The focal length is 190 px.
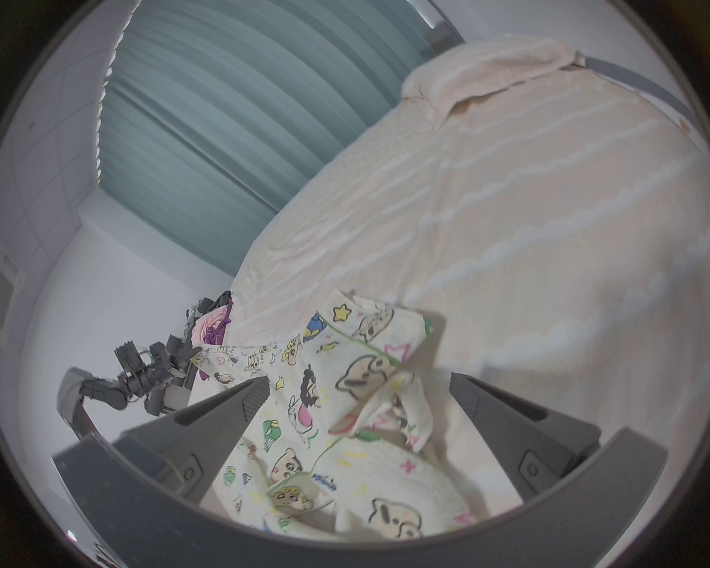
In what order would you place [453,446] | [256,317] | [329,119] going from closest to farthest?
[453,446], [256,317], [329,119]

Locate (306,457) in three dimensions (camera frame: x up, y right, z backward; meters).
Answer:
(-0.179, -0.050, -0.152)

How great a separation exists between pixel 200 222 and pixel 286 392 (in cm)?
234.4

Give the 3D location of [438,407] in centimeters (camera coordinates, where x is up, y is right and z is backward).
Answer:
(-8.4, 5.7, -11.0)

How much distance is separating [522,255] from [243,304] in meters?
0.770

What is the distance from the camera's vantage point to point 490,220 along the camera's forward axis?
14.6 cm

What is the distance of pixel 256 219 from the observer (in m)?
1.684

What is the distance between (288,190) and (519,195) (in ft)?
5.430

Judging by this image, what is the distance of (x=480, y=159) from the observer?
0.185 metres

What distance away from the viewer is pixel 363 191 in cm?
37.5

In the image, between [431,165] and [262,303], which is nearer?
[431,165]

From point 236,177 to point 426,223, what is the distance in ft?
5.868

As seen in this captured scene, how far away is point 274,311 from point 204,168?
1.752 m

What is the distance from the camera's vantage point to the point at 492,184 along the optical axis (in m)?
0.159

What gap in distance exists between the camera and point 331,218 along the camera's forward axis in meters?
0.422

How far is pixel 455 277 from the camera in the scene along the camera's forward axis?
0.488ft

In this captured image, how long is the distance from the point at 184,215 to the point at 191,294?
3.592 ft

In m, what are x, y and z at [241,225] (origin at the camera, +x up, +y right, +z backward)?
(0.609, -1.177, -1.748)

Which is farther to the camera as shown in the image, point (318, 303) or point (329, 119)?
point (329, 119)

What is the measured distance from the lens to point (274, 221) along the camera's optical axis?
4.002 ft

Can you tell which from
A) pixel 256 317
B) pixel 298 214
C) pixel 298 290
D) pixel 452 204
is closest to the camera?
pixel 452 204

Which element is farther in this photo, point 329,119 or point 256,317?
point 329,119

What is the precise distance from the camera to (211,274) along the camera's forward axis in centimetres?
233.2
